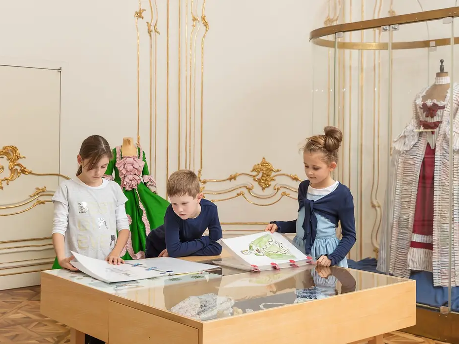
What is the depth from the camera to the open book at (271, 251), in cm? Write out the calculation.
Edge pixels: (218, 263), (303, 253)
True span parallel to the image plane ≈ 33.0 cm
Span in pixels = √((303 - 218)² + (263 - 253)²) = 86 px
Focal length ≈ 660 px
Distance from the camera = focal length × true span / span in pixels = 660 × 33.0 / 86 = 253.3 cm
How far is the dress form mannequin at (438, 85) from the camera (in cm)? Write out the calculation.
Edge pixels: (443, 59), (423, 101)
True span parallel to the image plane ≈ 25.1 cm
Span in pixels = √((443 - 423)² + (101 - 59)²) = 47 px
Distance from the camera = focal length × true span / span in pixels = 660 × 25.1 / 47 = 352.5 cm
